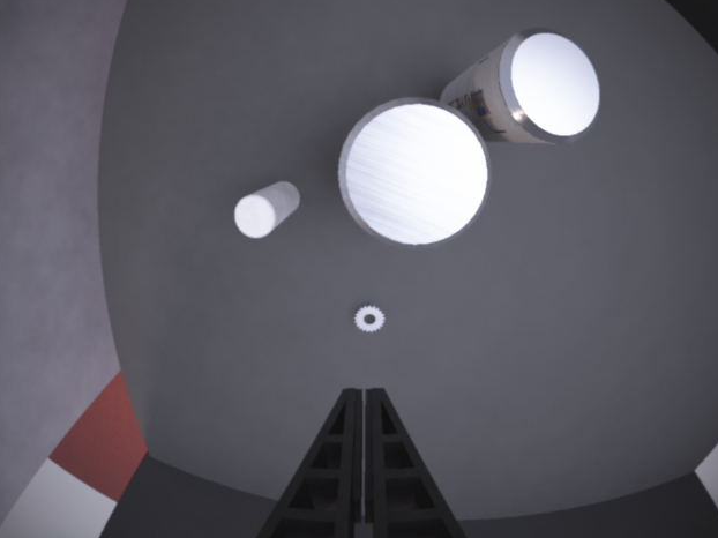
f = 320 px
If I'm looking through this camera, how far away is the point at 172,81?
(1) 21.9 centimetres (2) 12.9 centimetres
(1) 21.9 centimetres
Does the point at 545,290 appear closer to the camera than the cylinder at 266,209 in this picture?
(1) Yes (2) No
(2) No
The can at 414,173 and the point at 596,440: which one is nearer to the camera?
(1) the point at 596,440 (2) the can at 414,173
(2) the can at 414,173
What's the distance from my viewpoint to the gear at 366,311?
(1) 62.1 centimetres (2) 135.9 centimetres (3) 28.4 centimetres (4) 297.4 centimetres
(3) 28.4 centimetres
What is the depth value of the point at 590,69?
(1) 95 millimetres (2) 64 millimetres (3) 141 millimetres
(1) 95 millimetres
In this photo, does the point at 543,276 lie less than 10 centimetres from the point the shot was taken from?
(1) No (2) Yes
(1) No
